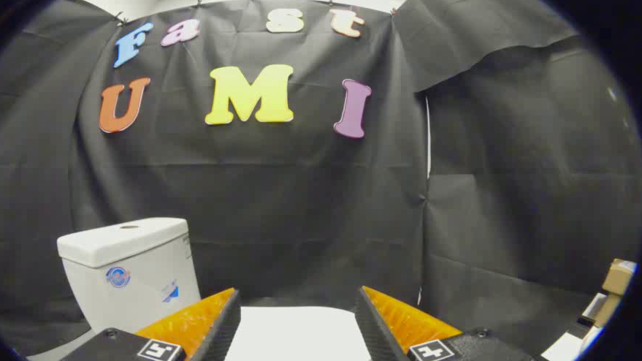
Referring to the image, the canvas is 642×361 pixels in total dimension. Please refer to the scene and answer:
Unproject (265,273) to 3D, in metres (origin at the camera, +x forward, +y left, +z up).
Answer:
(1.038, 0.266, -0.517)

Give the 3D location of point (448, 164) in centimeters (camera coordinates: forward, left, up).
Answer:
(89.6, -54.2, 8.8)

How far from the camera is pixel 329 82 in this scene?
1.01 metres

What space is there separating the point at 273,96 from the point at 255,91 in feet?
0.28

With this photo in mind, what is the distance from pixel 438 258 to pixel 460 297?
9.57 inches

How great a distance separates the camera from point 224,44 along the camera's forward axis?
0.90m

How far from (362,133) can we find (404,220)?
0.50 m

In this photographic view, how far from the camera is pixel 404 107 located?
1024 millimetres

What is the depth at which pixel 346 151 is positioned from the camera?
1061mm

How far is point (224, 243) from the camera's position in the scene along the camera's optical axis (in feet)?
3.24

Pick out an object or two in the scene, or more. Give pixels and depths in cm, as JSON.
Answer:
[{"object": "tank", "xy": [131, 271], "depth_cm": 28.6}]

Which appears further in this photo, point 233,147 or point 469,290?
point 233,147

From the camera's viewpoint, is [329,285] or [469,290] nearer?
[469,290]

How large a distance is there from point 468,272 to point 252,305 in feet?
3.43

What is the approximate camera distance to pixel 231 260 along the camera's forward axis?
3.275 ft

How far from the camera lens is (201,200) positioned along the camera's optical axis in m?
0.94

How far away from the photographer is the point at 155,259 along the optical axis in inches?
14.87
